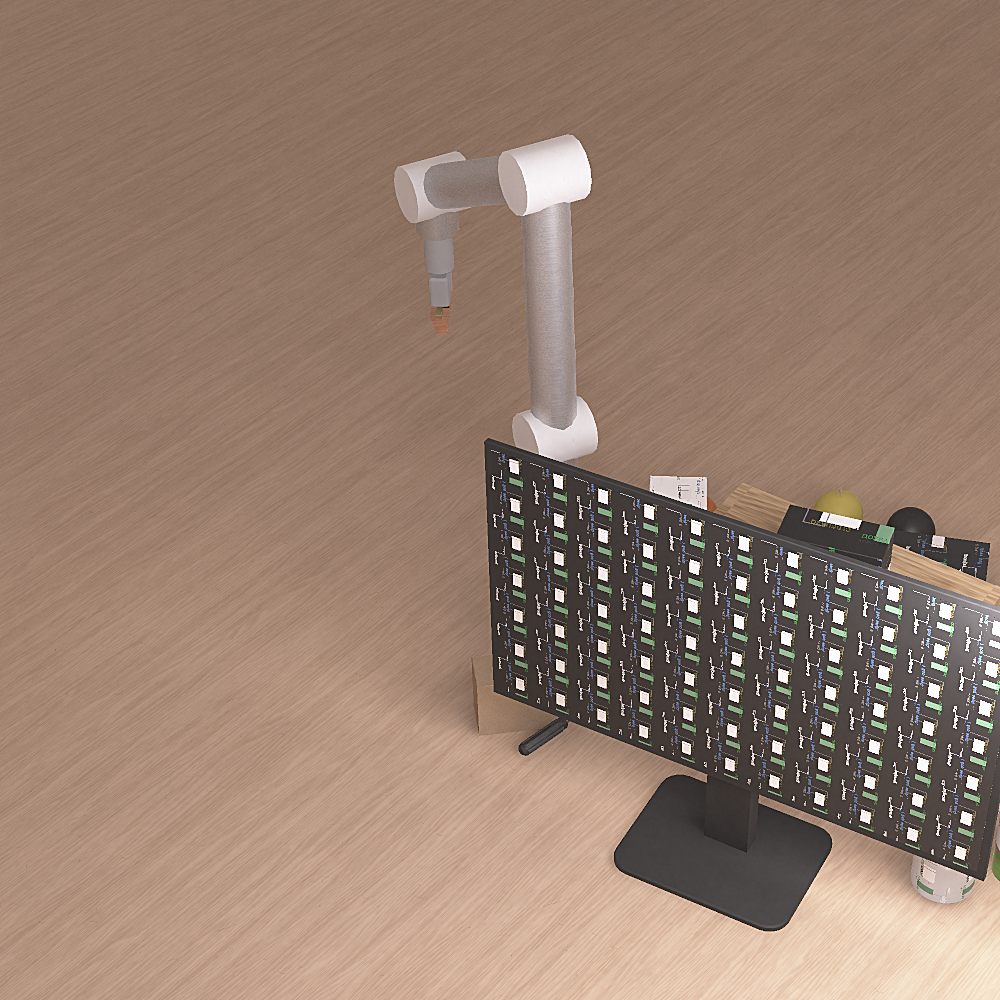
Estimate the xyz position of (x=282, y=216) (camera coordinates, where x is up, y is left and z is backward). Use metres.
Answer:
(0.487, 0.374, -3.573)

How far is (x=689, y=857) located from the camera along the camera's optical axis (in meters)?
2.420

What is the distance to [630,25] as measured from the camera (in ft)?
13.451

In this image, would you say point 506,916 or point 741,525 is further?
point 506,916

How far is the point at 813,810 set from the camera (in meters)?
2.308

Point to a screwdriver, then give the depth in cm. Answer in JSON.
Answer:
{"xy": [542, 736], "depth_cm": 257.0}

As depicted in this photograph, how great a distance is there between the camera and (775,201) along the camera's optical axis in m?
3.570

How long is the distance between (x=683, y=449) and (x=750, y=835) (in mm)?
777

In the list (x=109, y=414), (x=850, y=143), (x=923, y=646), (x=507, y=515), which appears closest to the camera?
(x=923, y=646)

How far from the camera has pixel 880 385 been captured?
3148 mm

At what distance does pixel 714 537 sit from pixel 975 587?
497mm

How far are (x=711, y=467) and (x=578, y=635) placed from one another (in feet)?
2.375

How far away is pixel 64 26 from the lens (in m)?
4.160

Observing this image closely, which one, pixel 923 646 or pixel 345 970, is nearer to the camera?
pixel 923 646

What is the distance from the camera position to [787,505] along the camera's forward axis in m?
2.623

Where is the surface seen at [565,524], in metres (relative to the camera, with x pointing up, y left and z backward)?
(-0.026, -0.071, -2.250)

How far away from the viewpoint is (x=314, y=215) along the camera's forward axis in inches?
140.66

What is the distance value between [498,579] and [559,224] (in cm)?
51.0
